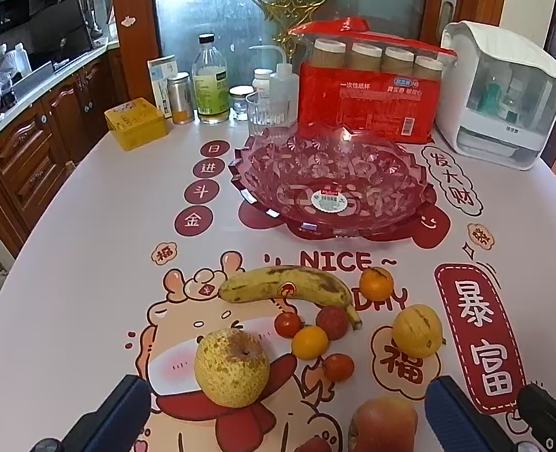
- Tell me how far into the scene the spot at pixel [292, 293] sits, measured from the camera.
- Estimated at 13.3 inches.
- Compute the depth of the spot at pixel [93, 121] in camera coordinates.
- 65.6 inches or so.
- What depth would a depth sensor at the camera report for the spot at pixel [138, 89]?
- Looks like 27.2 inches.
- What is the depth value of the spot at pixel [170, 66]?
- I'd estimate 25.7 inches.
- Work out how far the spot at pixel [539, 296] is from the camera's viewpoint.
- 13.9 inches from the camera.
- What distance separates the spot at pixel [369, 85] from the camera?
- 20.8 inches from the camera.
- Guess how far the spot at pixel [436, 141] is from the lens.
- Around 25.5 inches.
